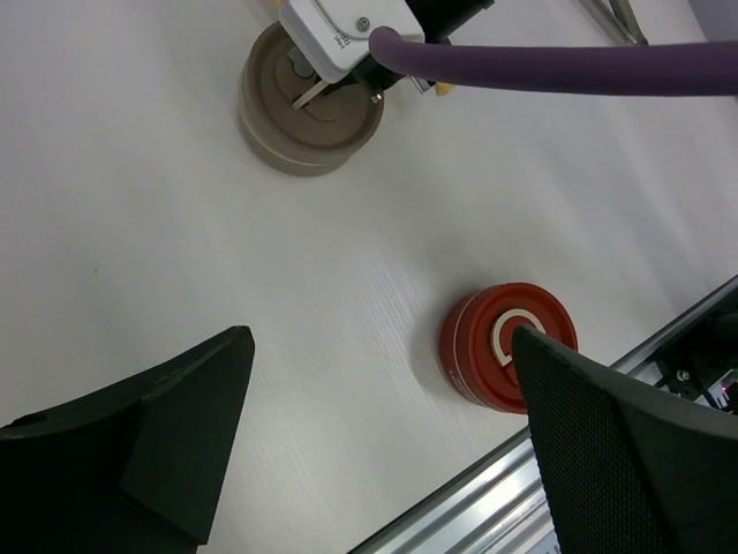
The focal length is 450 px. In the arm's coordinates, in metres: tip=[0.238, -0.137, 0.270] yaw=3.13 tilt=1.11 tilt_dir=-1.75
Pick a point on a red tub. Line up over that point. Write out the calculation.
Red tub: at (490, 339)
Spot straight below the gripper: (287, 359)
Offset right in the image ~ 0.166 m
Offset up in the image ~ 0.016 m
Image right, in the arm's axes = (cos(yaw), sin(yaw)) = (cos(3.13), sin(3.13)) = (-1.000, 0.012)
Image up, in the arm's axes = (-sin(yaw), cos(yaw)) = (-0.012, -1.000)
Move = offset right * image right + offset up * image up = 0.166 * (-1.000, 0.012) + 0.016 * (-0.012, -1.000) = (-0.166, -0.014) m
Target = tip + move = (0.238, -0.137) + (-0.166, -0.014) = (0.072, -0.151) m
Length of the move = sqrt((-0.166)**2 + (-0.014)**2) = 0.167 m
Lined up already (within 0.02 m)? 0.167 >= 0.02, so no
